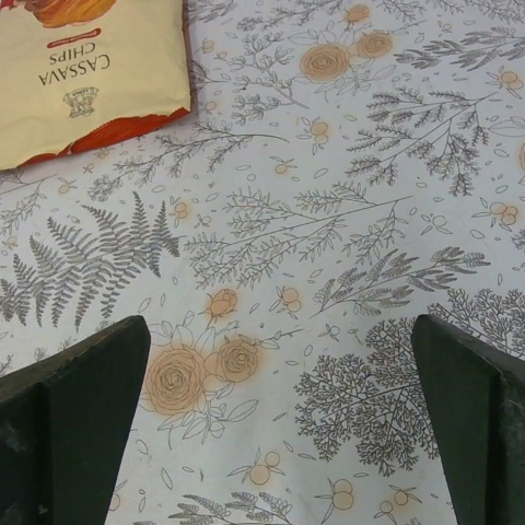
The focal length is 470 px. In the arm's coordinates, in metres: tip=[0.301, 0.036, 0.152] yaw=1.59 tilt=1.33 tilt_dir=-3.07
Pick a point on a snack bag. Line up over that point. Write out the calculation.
Snack bag: at (85, 86)
Going straight down, the gripper lands at: (335, 403)
Error right in the picture ≈ -0.192 m
Error up in the picture ≈ 0.259 m
Picture right, in the arm's axes = (cos(yaw), sin(yaw)) = (cos(1.59), sin(1.59)) = (-0.019, 1.000)
Picture up, in the arm's axes = (-sin(yaw), cos(yaw)) = (-1.000, -0.019)
Move = error right × picture right + error up × picture up = -0.192 × (-0.019, 1.000) + 0.259 × (-1.000, -0.019) = (-0.255, -0.197) m
Target = tip + move = (0.301, 0.036) + (-0.255, -0.197) = (0.046, -0.161) m
Distance to move = √((-0.255)² + (-0.197)²) = 0.322 m
Lined up to begin with (within 0.02 m)? 0.322 ≥ 0.02, so no
